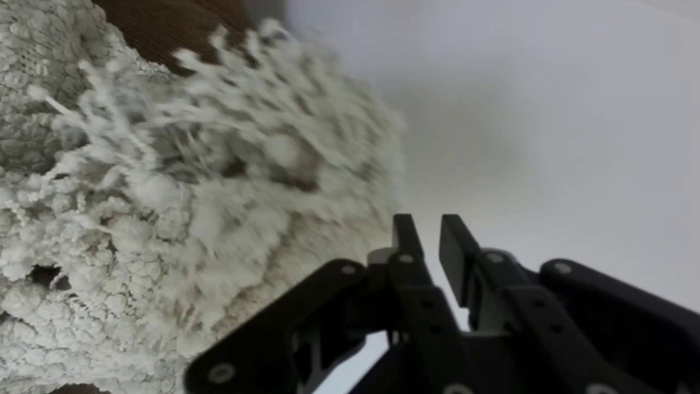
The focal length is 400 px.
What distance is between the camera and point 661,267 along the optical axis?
0.547 meters

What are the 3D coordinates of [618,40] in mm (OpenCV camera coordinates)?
(334, -200, 506)

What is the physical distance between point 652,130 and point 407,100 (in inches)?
12.46

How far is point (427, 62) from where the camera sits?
1.863 ft

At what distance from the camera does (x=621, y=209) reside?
543 mm

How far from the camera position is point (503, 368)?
85 millimetres

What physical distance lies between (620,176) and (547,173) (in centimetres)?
9.1

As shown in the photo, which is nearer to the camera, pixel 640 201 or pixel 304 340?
pixel 304 340

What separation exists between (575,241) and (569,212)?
43 mm

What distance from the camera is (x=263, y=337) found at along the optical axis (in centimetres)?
9.2

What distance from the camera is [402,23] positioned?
561 mm

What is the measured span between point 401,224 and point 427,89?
0.460 metres

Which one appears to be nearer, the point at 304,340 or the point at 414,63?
the point at 304,340

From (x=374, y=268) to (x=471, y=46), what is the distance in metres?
0.507

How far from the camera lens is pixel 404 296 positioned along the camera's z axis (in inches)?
3.95

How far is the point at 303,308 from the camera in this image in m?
0.102

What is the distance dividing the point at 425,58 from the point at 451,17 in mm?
62

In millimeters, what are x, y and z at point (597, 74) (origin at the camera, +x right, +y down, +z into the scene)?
(314, -161, 518)

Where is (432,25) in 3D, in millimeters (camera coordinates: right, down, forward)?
(109, -241, 558)

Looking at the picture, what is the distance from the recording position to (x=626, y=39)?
50.2 cm
